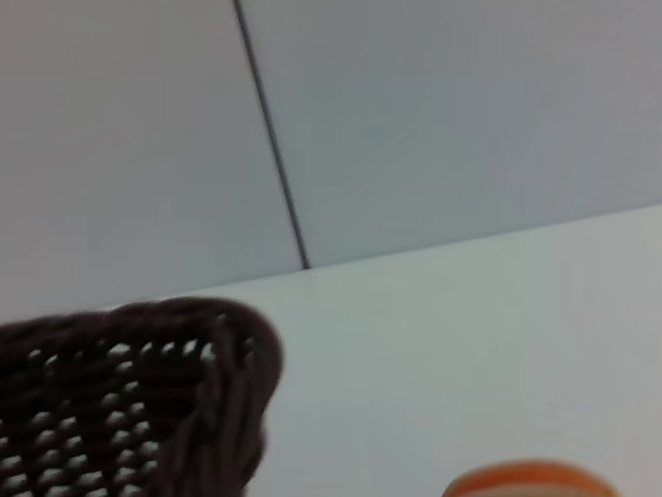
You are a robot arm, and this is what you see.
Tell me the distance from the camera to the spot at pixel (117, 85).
The depth is 54cm.
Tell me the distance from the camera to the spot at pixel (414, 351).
The depth is 49cm.
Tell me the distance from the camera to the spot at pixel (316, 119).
The depth is 55cm.
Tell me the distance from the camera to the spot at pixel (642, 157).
The depth is 56cm.
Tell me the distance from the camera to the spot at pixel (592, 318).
The depth is 49cm.
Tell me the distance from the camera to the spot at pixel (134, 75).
The depth is 54cm.
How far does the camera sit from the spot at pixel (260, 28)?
The depth is 52cm.
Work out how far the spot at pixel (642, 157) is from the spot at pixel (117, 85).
33cm or so.
